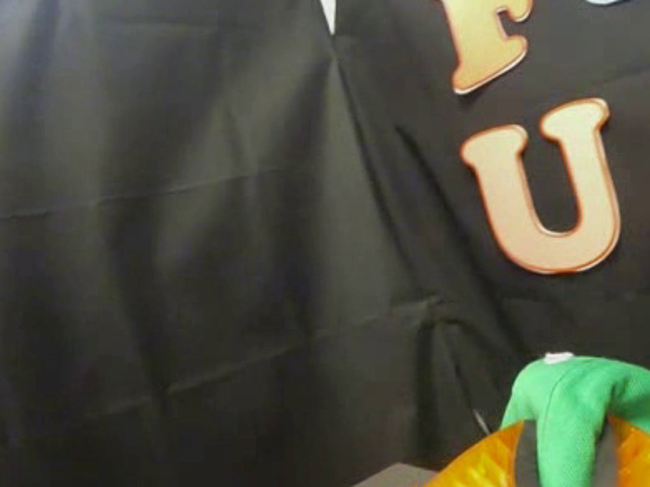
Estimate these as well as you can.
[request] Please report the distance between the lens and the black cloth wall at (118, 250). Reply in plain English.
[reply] 40.7 inches.
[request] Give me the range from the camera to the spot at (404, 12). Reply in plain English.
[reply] The camera is 48.5 inches from the spot at (404, 12).
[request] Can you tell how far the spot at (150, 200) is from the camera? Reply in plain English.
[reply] It's 43.0 inches away.
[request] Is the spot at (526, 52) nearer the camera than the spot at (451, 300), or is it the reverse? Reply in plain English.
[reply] The spot at (526, 52), by the look of it.
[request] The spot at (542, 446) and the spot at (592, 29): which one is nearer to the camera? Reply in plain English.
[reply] That would be the spot at (542, 446).
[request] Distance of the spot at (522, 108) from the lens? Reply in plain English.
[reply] About 38.2 inches from the camera.
